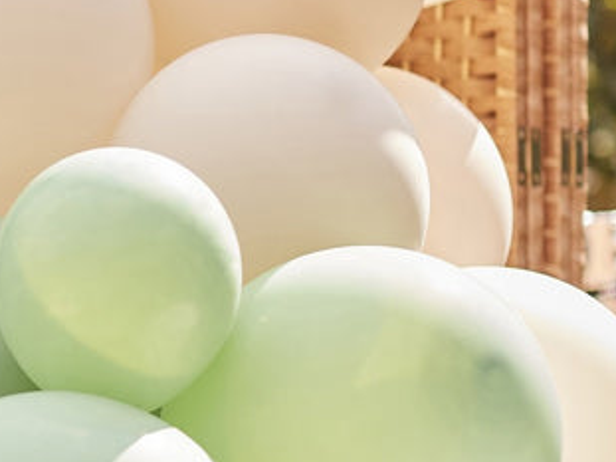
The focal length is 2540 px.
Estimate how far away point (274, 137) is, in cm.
149.4
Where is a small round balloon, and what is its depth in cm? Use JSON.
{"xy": [117, 276], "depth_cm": 133.1}
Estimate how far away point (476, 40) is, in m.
2.06
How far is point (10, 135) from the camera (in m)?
1.53
